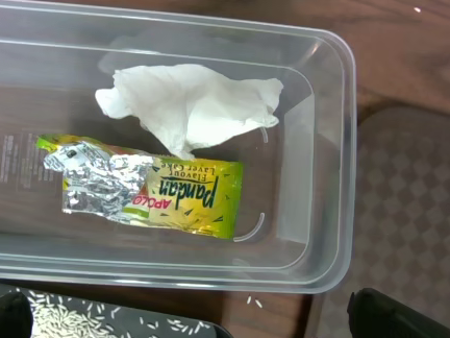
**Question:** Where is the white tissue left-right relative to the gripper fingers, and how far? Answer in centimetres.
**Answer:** right by 0.3 centimetres

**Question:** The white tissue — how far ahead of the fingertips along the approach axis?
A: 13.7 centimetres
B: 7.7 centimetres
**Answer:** A: 13.7 centimetres

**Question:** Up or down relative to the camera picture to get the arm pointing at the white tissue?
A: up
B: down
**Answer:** A: up

